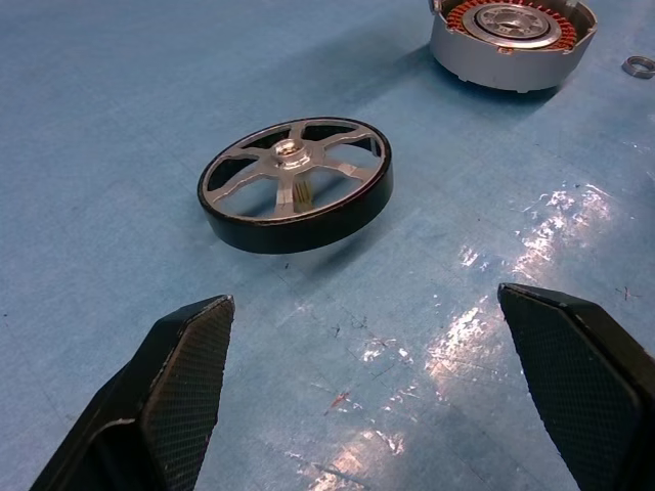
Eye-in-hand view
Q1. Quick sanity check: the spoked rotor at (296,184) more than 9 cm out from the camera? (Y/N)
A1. Y

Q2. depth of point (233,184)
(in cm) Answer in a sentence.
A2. It's roughly 16.4 cm from the lens.

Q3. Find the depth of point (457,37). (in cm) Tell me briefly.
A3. Estimated at 23.1 cm.

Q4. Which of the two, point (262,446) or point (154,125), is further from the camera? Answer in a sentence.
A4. It would be point (154,125).

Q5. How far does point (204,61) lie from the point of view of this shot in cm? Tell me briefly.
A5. Depth: 25.5 cm.

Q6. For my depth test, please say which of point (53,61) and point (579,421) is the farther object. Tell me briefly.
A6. point (53,61)

